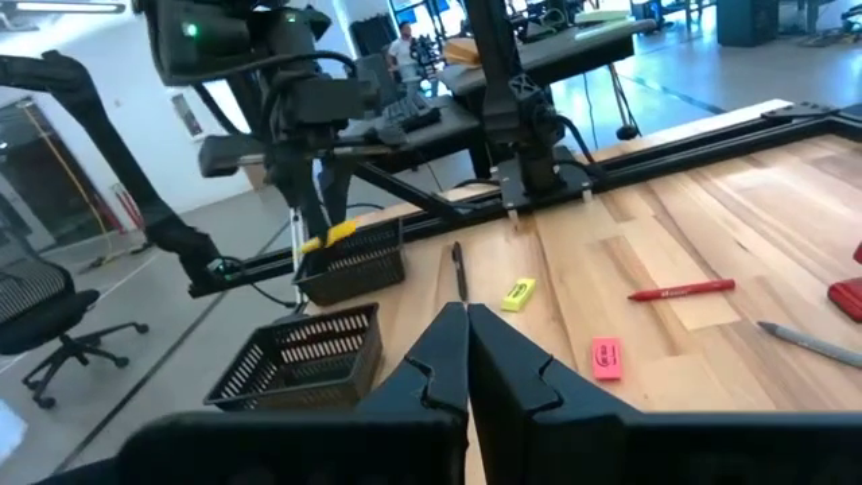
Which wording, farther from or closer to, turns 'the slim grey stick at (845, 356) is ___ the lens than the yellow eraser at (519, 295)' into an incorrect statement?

farther from

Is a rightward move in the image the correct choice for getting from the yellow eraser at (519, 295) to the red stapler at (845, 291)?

yes

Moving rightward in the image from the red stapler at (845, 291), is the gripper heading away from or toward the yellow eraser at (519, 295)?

away from

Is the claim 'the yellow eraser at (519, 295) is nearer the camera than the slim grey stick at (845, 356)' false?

yes

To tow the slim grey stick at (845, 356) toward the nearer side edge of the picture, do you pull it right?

yes

